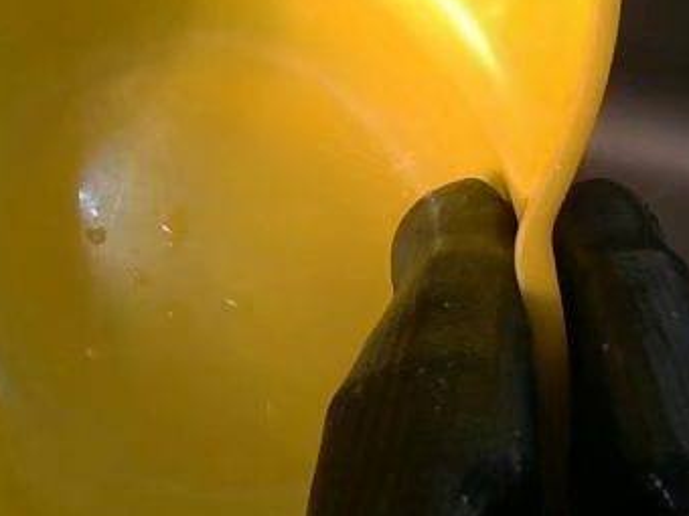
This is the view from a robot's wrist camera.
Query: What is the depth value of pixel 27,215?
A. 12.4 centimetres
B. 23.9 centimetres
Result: A. 12.4 centimetres
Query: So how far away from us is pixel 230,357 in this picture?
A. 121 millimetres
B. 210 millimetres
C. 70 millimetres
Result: A. 121 millimetres
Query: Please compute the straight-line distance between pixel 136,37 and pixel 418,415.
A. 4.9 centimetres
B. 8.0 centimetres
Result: B. 8.0 centimetres
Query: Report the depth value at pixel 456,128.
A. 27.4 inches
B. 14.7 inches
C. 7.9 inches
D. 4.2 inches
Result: D. 4.2 inches
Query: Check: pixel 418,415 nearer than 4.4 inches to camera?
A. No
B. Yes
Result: B. Yes
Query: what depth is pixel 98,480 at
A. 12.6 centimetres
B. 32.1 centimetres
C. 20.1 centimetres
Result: A. 12.6 centimetres
